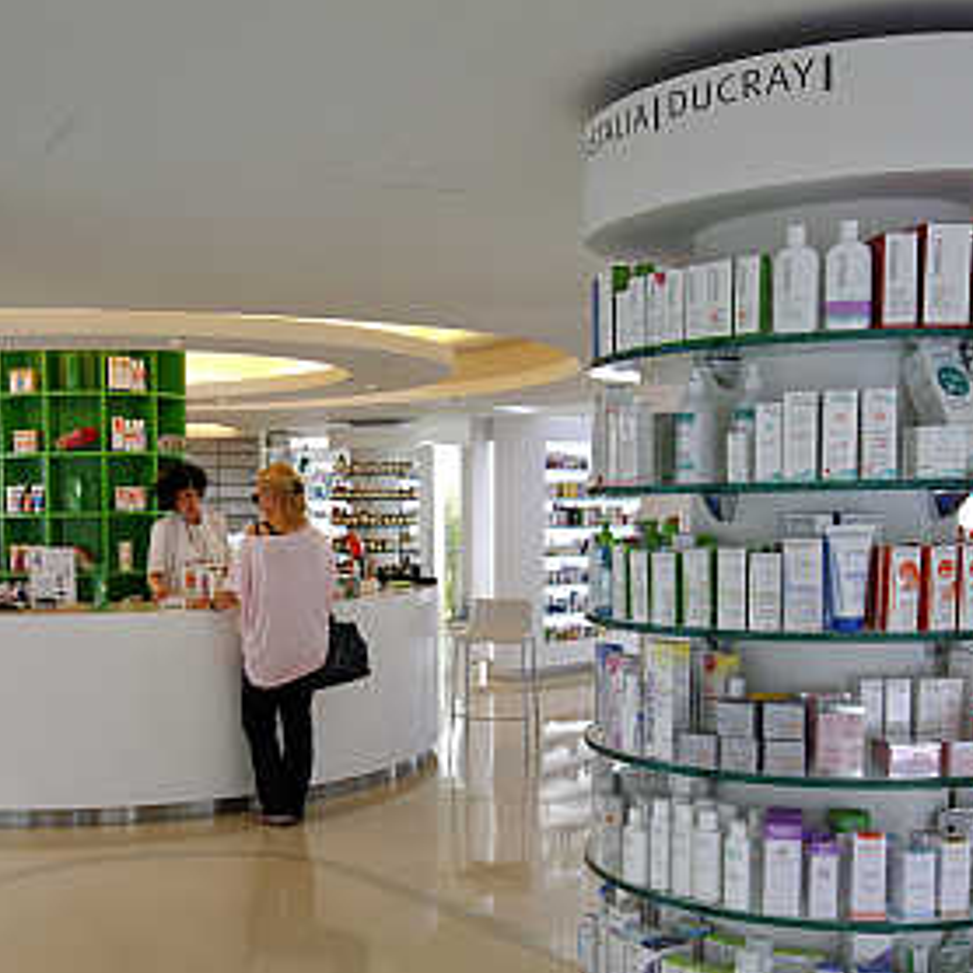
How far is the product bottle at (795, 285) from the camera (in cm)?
282.2
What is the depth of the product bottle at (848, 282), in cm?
279.3
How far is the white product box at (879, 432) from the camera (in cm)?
282.0
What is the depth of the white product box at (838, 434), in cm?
283.2
